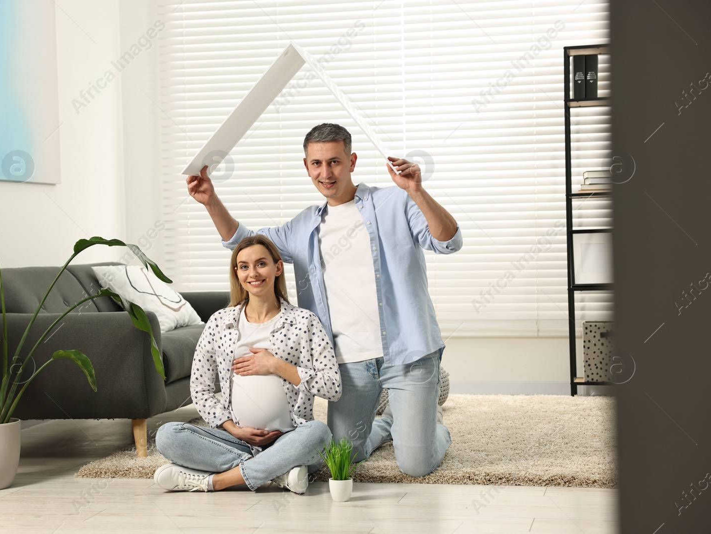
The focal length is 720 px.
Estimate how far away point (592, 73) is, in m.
3.852
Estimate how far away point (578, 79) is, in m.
3.848
